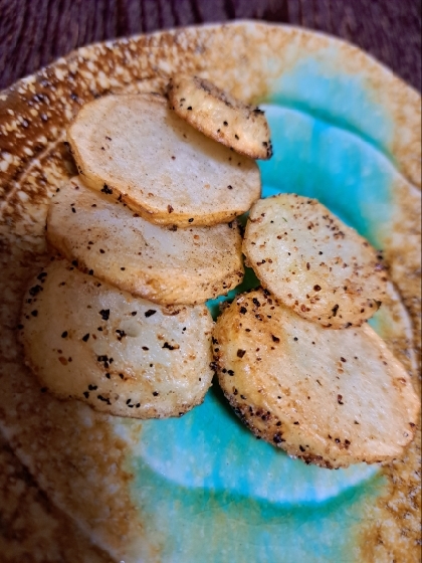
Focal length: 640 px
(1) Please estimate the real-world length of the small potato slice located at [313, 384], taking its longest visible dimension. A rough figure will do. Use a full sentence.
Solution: The span of the small potato slice located at [313, 384] along its longest direction is 56 mm.
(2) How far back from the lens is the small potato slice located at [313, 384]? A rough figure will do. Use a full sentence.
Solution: The camera is separated from the small potato slice located at [313, 384] by 158 mm.
